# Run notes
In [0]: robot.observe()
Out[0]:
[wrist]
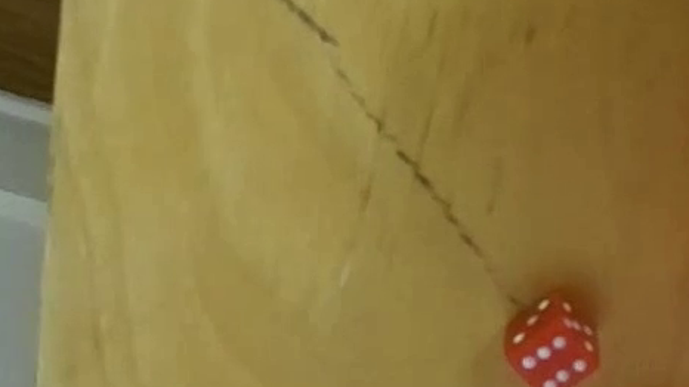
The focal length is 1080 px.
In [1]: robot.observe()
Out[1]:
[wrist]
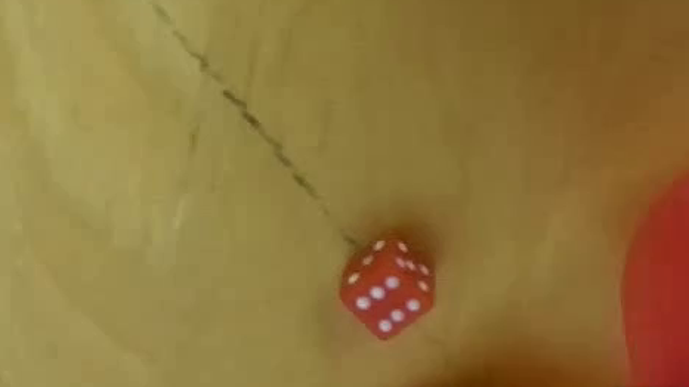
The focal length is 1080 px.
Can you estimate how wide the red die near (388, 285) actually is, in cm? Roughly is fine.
About 2 cm
